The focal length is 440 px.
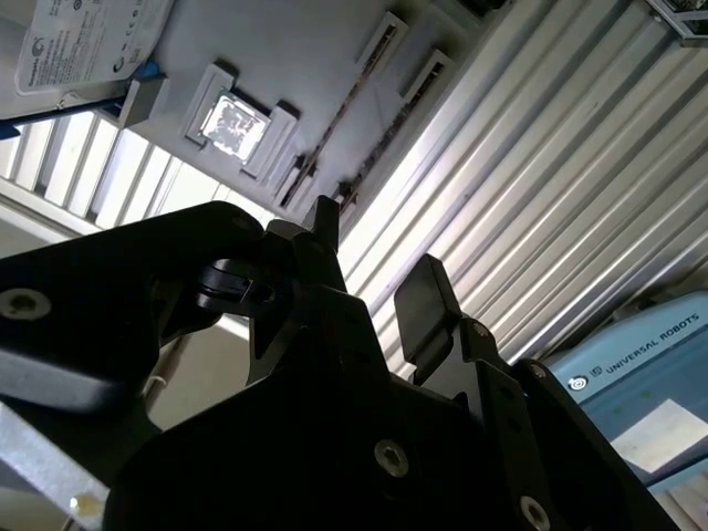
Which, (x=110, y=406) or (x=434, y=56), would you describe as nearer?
(x=110, y=406)

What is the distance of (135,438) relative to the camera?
0.215ft

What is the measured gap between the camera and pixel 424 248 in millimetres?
355

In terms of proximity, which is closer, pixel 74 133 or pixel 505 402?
pixel 505 402

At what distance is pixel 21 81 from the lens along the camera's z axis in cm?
18.0

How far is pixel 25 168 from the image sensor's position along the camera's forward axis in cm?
32.6

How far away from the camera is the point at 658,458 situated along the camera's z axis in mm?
426

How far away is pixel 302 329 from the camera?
9.3 centimetres

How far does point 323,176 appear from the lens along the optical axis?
1.050 feet

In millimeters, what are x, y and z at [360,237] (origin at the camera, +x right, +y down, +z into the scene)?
(6, -22, 351)

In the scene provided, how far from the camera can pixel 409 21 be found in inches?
10.73

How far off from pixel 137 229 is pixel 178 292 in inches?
0.61

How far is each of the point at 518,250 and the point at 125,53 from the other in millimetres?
304

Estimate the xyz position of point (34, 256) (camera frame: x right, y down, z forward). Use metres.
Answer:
(-0.055, -0.001, 0.074)

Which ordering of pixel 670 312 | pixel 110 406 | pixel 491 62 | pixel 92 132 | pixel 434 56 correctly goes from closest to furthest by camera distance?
pixel 110 406 → pixel 434 56 → pixel 491 62 → pixel 92 132 → pixel 670 312

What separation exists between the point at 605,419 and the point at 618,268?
5.68 inches

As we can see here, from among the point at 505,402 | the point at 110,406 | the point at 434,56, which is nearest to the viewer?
the point at 110,406

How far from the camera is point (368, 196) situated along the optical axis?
329 mm

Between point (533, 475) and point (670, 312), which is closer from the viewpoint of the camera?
point (533, 475)

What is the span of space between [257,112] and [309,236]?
20.1 centimetres

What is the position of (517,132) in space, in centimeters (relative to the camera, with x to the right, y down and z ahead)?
(11.7, -9.4, 31.0)

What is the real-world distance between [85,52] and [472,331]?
222 millimetres

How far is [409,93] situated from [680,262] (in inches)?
10.64
